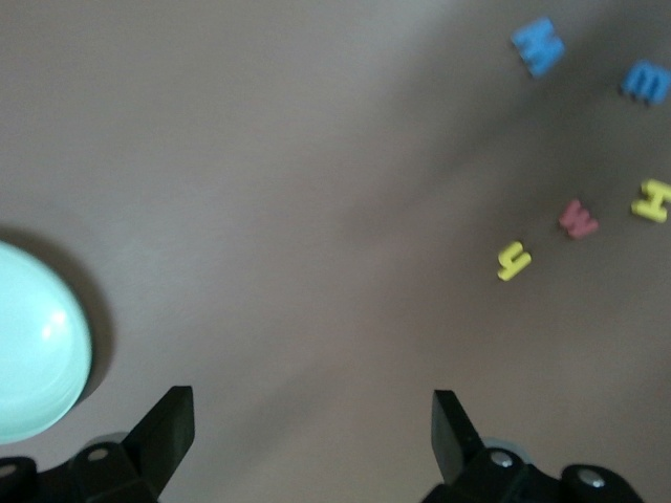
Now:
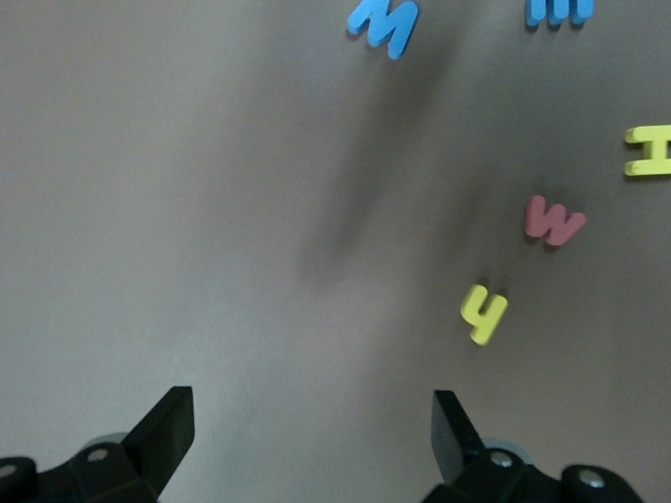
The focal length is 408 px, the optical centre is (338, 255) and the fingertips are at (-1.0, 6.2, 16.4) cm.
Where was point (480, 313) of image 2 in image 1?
[511, 259]
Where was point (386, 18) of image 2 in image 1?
[540, 43]
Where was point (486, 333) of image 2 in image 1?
[510, 274]
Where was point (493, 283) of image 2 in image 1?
[526, 244]
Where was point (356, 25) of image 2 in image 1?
[519, 39]
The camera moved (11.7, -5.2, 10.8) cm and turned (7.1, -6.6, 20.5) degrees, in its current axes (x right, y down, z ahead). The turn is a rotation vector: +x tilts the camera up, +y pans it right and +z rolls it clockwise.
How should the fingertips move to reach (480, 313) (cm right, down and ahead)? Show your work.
Match in image 1: (511, 259)
Lens distortion: small
Without the rotation = (511, 259) rotated by (-7.1, 6.6, -20.5) degrees = (567, 237)
Parallax in x = 567 - 480 = 87 px
Pixels from centre = 567 - 338 = 229 px
Depth = (focal length * move right - pixels from centre * move ahead) / parallax = (408 * 11.7 - 229 * 10.8) / 87 = (4773.6 - 2473.2) / 87 = 2300.4 / 87 = 26.4 cm
Right of the camera = (x - centre x) * depth / focal length = (480 - 338) * 26.4 / 408 = 9.2 cm
Down from the camera = (y - centre y) * depth / focal length = (313 - 255) * 26.4 / 408 = 3.8 cm
Offset = (right, down, depth) - fingertips = (9.2, 3.8, 26.4) - (-1.0, 6.2, 16.4) = (10.2, -2.4, 10.0) cm
Between the fingers? no
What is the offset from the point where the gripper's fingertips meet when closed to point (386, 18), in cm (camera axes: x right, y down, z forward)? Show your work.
Match in image 1: (540, 43)
Lens distortion: small
Without the rotation = (540, 43) rotated by (-7.1, 6.6, -20.5) degrees = (506, 30)
Parallax in x = 506 - 386 = 120 px
Pixels from centre = 506 - 338 = 168 px
Depth = (focal length * move right - pixels from centre * move ahead) / parallax = (408 * 11.7 - 168 * 10.8) / 120 = (4773.6 - 1814.4) / 120 = 2959.2 / 120 = 24.7 cm
Right of the camera: about 2.9 cm
Down from the camera: about -14.6 cm
Offset = (right, down, depth) - fingertips = (2.9, -14.6, 24.7) - (-1.0, 6.2, 16.4) = (3.9, -20.8, 8.3) cm
Between the fingers? no
